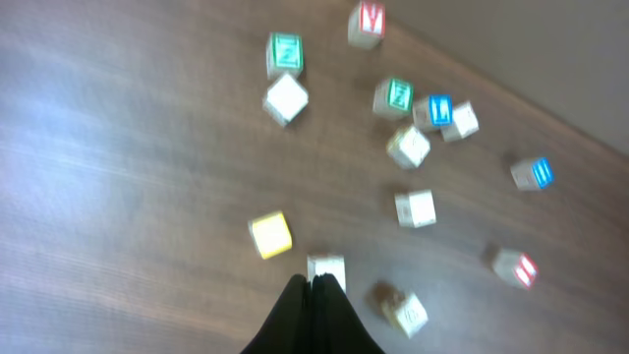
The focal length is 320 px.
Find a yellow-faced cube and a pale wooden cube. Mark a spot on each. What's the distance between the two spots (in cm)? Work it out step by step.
Yellow-faced cube: pixel (267, 227), depth: about 28.4 cm
Pale wooden cube: pixel (285, 101), depth: about 29.7 cm
Gap in the image plane: about 11.6 cm
Depth gap = 29.7 - 28.4 = 1.3 cm
Straight-line distance = sqrt(gap in the image plane^2 + depth gap^2) = sqrt(11.6^2 + 1.3^2) = 11.7 cm
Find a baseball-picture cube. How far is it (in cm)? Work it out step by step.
Location: (366, 29)
Edges: (349, 23), (384, 27)
Size in the image = sqrt((384 - 349)^2 + (27 - 23)^2) = 35 px
Physical size: about 3.8 cm
Depth = focal length * physical size / size in the image = 320 * 3.8 / 35 = 34.7 cm
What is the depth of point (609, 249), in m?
0.483
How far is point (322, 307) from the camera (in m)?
0.073
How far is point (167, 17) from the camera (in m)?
0.294
